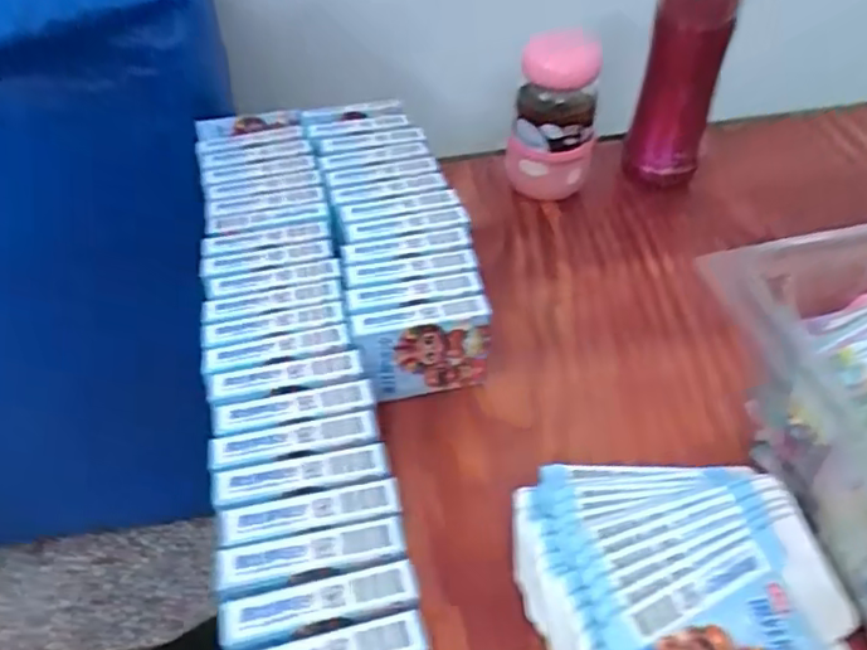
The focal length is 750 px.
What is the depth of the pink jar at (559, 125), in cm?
64.9
